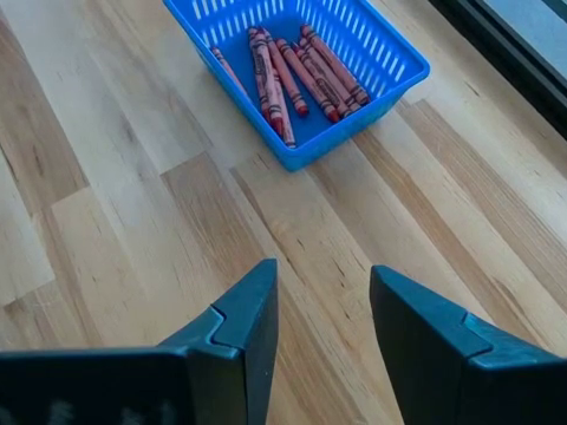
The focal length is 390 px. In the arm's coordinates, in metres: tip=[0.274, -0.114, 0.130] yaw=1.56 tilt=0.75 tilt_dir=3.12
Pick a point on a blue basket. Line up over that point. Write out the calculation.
Blue basket: at (389, 66)
Spot straight below the gripper: (313, 327)
Offset right in the picture ≈ 0.053 m
Offset up in the picture ≈ 0.173 m
Picture right, in the arm's axes = (cos(yaw), sin(yaw)) = (cos(1.56), sin(1.56)) = (0.011, 1.000)
Picture up, in the arm's axes = (-sin(yaw), cos(yaw)) = (-1.000, 0.011)
Move = offset right · picture right + offset up · picture up = 0.053 · (0.011, 1.000) + 0.173 · (-1.000, 0.011) = (-0.172, 0.055) m
Goal = tip + move = (0.274, -0.114) + (-0.172, 0.055) = (0.102, -0.059) m
Distance to move = √((-0.172)² + 0.055²) = 0.181 m
Lined up to begin with (within 0.02 m)? 0.181 ≥ 0.02, so no
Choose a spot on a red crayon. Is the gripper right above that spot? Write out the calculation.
Red crayon: at (341, 71)
Spot straight below the gripper: (313, 327)
Offset right in the picture ≈ 0.023 m
Offset up in the picture ≈ 0.188 m
Picture right, in the arm's axes = (cos(yaw), sin(yaw)) = (cos(1.56), sin(1.56)) = (0.011, 1.000)
Picture up, in the arm's axes = (-sin(yaw), cos(yaw)) = (-1.000, 0.011)
Move = offset right · picture right + offset up · picture up = 0.023 · (0.011, 1.000) + 0.188 · (-1.000, 0.011) = (-0.188, 0.025) m
Goal = tip + move = (0.274, -0.114) + (-0.188, 0.025) = (0.086, -0.089) m
Distance to move = √((-0.188)² + 0.025²) = 0.190 m
Lined up (within 0.02 m)? 0.190 ≥ 0.02, so no
